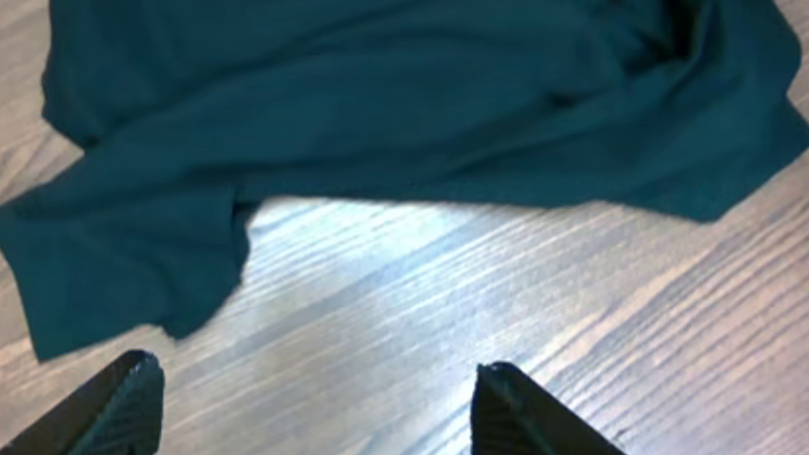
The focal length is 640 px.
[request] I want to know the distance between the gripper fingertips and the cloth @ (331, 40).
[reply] 0.380 metres.
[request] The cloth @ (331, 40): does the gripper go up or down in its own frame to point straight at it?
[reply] Down.
